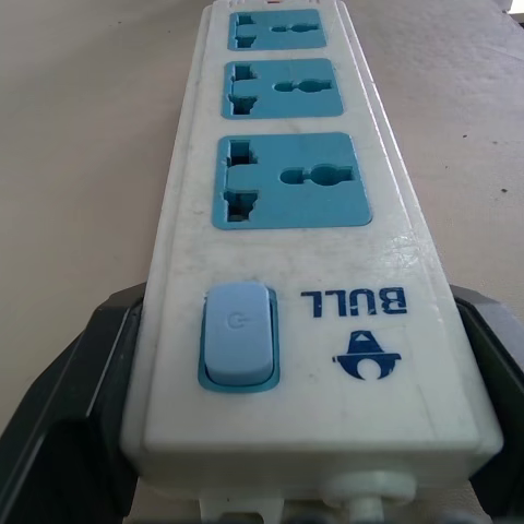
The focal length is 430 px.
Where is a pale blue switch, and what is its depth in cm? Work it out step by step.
Position in the image: (238, 333)
Edge pixels: (203, 334), (272, 334)
Apparent size = 272 - 203 = 69 px
Physical size ≈ 1.1 cm
Depth = focal length * physical size / apparent size = 430 * 1.1 / 69 = 6.9 cm
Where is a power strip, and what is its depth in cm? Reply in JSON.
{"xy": [306, 370], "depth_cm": 6.6}
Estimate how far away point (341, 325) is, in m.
0.07
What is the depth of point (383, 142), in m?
0.10
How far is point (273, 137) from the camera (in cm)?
10.7
